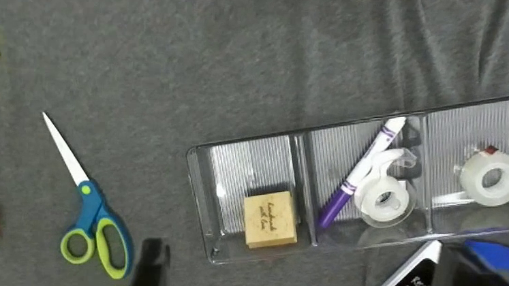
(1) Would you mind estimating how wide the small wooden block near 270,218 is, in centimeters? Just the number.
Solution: 5.2
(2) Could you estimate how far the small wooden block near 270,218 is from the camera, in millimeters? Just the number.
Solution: 520
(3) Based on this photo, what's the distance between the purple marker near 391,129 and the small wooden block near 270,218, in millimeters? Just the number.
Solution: 150
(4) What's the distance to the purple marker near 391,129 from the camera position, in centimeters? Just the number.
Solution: 50.1
